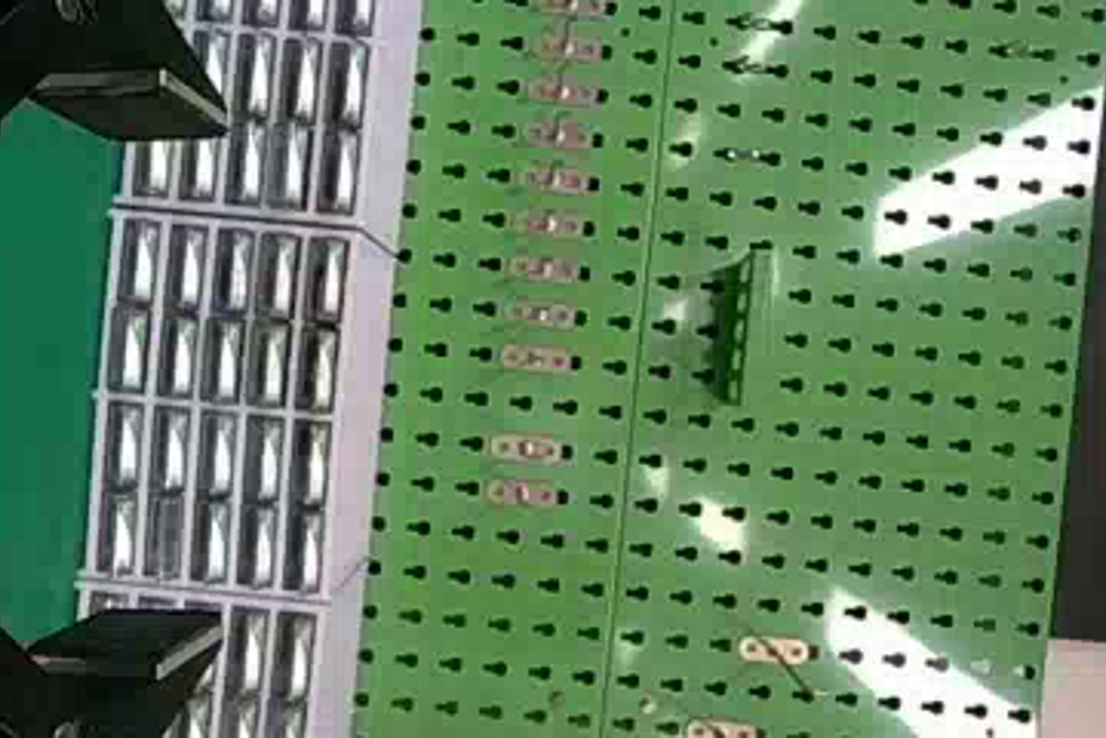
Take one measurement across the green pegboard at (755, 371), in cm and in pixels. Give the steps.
Physical size ≈ 76.3 cm
Edges: (395, 338), (1072, 400)
Apparent size = √((1072 − 395)² + (400 − 338)²) = 680 px
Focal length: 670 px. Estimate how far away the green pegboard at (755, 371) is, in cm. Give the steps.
Distance = focal length × physical size ÷ apparent size = 670 × 76.3 ÷ 680 = 75.2 cm
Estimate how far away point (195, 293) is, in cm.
57.8
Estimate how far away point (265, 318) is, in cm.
57.7
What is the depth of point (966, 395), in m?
0.743
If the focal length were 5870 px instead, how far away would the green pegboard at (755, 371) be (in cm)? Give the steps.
Distance = focal length × physical size ÷ apparent size = 5870 × 76.3 ÷ 680 = 658.6 cm
